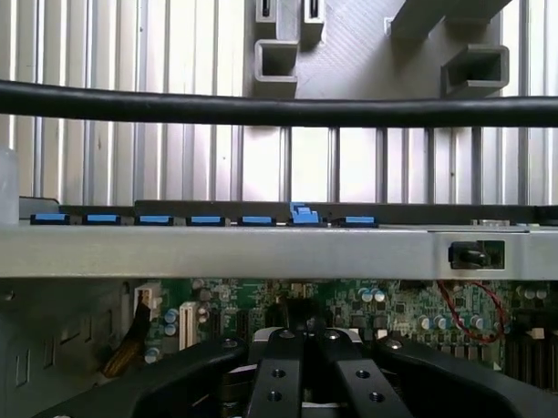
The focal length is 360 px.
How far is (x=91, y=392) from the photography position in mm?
80

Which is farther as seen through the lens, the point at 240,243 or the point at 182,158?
the point at 182,158

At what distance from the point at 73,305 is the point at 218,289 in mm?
106

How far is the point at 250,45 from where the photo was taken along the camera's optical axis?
0.289 metres

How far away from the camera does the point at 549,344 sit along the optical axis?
267mm

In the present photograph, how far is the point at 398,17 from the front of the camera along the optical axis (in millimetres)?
276

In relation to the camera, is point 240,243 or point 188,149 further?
point 188,149

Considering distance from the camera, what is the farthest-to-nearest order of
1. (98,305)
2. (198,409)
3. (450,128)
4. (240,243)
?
(450,128) → (98,305) → (240,243) → (198,409)

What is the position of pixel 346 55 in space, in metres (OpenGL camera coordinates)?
(0.054, 0.124, -0.292)

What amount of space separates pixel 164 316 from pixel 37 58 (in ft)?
0.745

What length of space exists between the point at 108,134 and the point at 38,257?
193mm

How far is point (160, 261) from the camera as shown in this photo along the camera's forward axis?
4.59 inches

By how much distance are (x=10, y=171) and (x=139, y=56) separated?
0.173m

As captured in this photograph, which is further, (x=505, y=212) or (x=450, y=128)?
(x=450, y=128)

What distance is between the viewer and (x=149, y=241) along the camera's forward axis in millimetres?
116

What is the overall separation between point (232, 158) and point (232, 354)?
20.6cm

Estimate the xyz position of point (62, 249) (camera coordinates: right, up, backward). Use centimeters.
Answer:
(-7.1, -1.3, -11.5)

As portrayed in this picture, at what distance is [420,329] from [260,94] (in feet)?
0.714

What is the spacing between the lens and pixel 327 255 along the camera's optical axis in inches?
4.68

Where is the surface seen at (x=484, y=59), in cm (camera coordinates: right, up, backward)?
(15.0, 10.9, -26.3)

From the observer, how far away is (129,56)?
285mm

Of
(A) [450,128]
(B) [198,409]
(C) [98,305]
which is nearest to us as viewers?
(B) [198,409]

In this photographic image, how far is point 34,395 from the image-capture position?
0.503 ft
